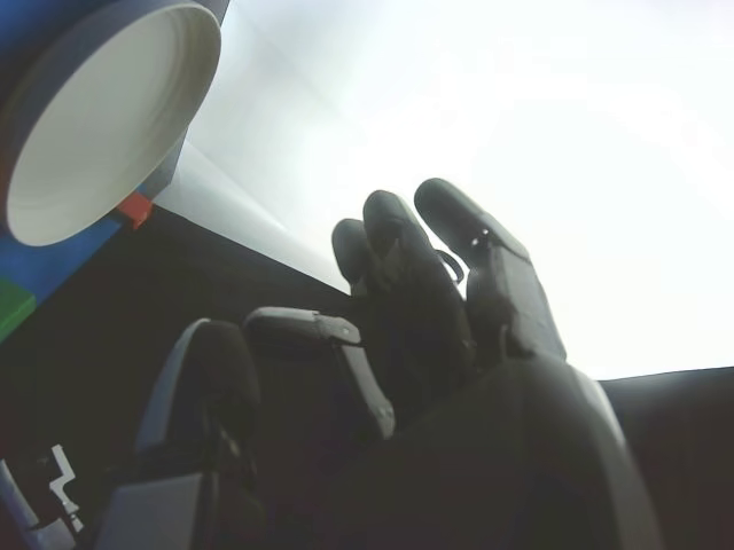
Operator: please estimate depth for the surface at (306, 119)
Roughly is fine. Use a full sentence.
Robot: Looking through the camera, the surface at (306, 119) is about 17 inches away.
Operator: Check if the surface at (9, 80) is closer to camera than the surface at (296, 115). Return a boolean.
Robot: True
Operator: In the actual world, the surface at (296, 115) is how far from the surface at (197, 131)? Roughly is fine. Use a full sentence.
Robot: distance from the surface at (296, 115) to the surface at (197, 131) is roughly 5 inches
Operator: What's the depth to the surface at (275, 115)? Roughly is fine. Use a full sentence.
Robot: In camera coordinates, the surface at (275, 115) has a depth of 17 inches.
